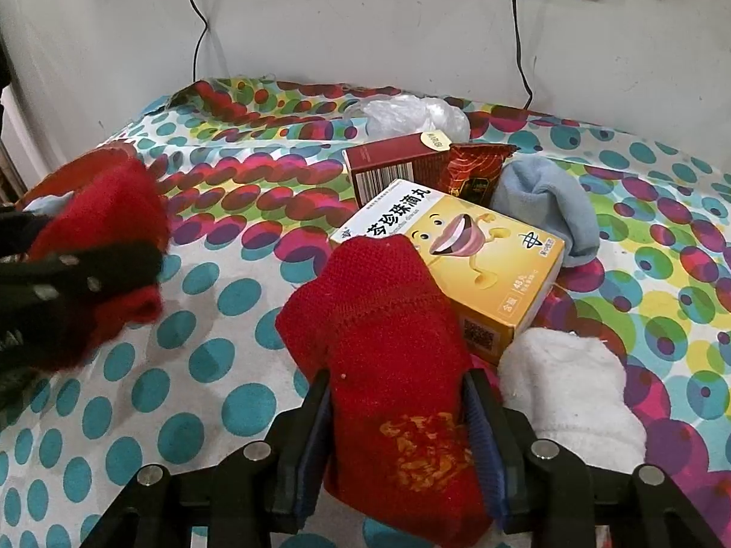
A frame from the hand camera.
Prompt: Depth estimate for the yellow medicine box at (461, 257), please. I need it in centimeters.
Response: 13.7 cm

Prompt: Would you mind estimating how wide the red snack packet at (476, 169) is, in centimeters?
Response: 2.3 cm

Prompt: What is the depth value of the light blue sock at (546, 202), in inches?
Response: 5.4 in

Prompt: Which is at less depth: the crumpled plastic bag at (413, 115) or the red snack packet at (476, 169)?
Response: the red snack packet

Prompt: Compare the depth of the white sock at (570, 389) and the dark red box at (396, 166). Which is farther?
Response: the dark red box

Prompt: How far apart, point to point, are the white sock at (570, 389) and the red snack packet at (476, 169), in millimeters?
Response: 98 mm

